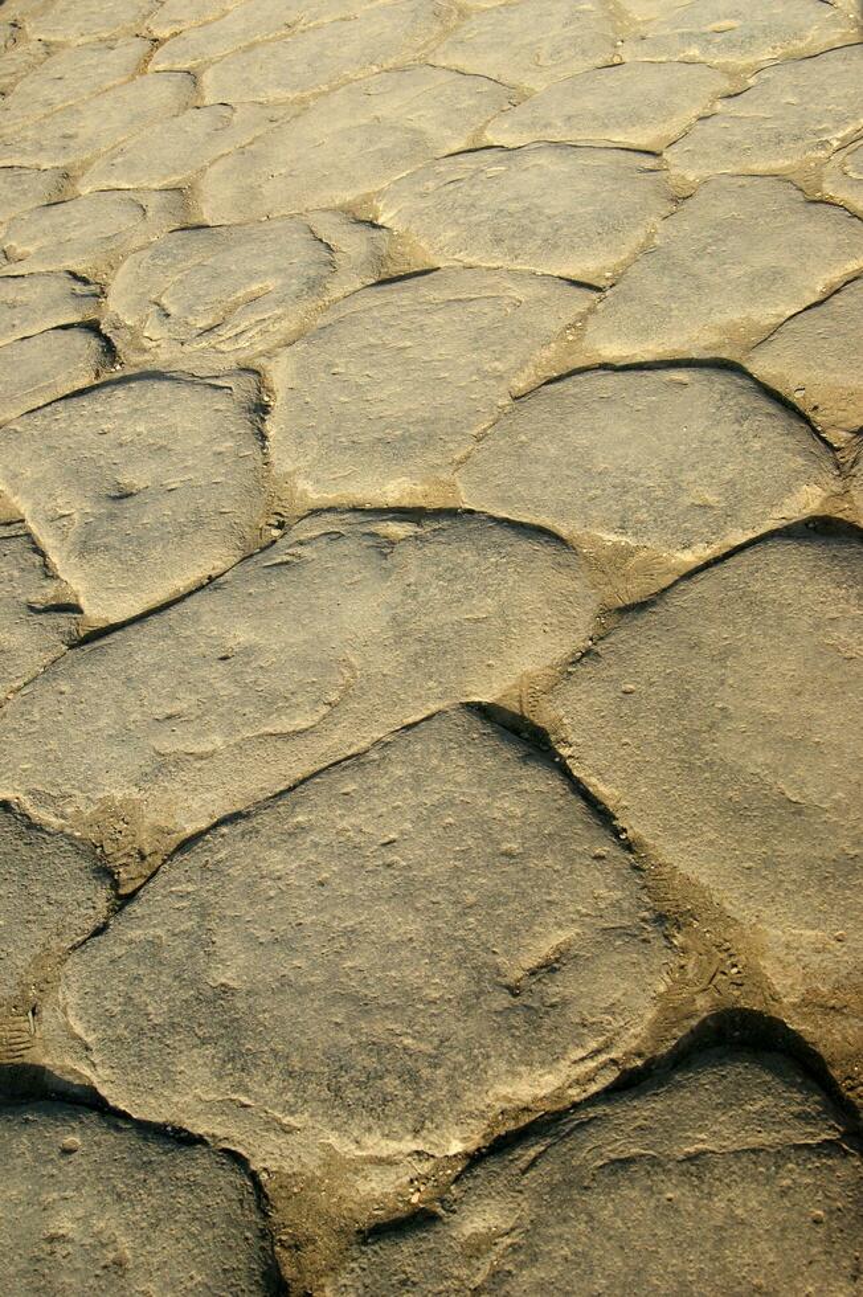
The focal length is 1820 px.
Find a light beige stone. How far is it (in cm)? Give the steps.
Position in the image: (405, 384)
Edges: (275, 471), (559, 281)
Apparent span = sqrt((559 - 275)^2 + (471 - 281)^2) = 342 px
Actual span: about 52.8 cm
Depth = focal length * actual span / apparent span = 1820 * 52.8 / 342 = 281.0 cm
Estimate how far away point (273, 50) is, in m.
4.114
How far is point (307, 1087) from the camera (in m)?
2.025
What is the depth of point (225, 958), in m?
2.130
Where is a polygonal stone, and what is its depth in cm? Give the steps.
Position in the image: (375, 956)
Edges: (84, 1035), (634, 882)
Apparent span = sqrt((634 - 84)^2 + (1035 - 882)^2) = 571 px
Actual span: about 65.9 cm
Depth = focal length * actual span / apparent span = 1820 * 65.9 / 571 = 210.0 cm
